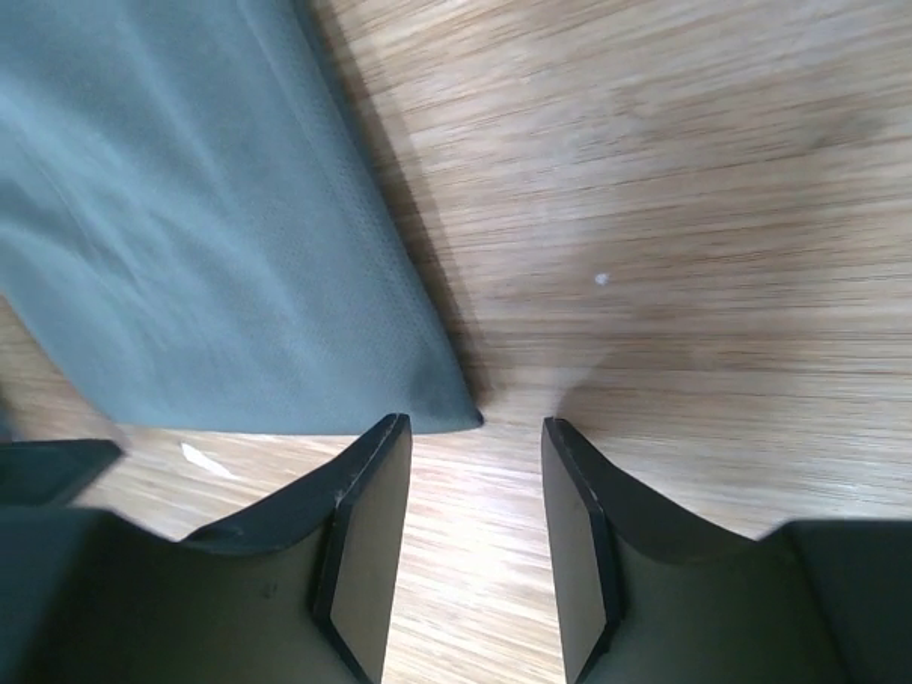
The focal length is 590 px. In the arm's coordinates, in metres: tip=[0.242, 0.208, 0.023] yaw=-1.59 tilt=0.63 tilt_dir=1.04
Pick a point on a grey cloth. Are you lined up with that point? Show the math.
Grey cloth: at (205, 262)
Where the gripper would land if it went straight down: (499, 406)
Gap right in the picture: about -0.099 m
Gap up in the picture: about 0.022 m
Picture right, in the arm's axes = (cos(yaw), sin(yaw)) = (cos(-1.59), sin(-1.59)) = (-0.019, -1.000)
Picture up, in the arm's axes = (-sin(yaw), cos(yaw)) = (1.000, -0.019)
Move = gap right * picture right + gap up * picture up = -0.099 * (-0.019, -1.000) + 0.022 * (1.000, -0.019) = (0.024, 0.099) m
New position = tip + move = (0.242, 0.208) + (0.024, 0.099) = (0.266, 0.307) m
Distance to move = sqrt(0.024^2 + 0.099^2) = 0.102 m
Lined up (within 0.02 m)? 0.102 >= 0.02, so no
